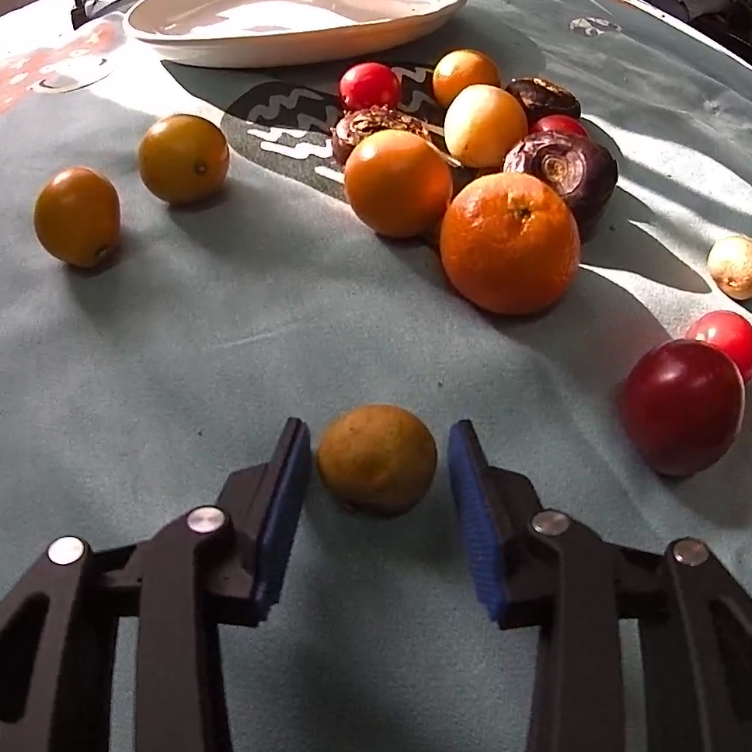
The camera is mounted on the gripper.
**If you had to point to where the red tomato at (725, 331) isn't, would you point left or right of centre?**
left

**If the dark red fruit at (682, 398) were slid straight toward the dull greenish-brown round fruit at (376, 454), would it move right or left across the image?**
left

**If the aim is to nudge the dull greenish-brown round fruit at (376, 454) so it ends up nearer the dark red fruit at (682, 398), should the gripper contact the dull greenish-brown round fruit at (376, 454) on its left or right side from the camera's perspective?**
left

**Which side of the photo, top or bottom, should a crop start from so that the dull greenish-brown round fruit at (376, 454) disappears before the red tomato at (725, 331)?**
bottom

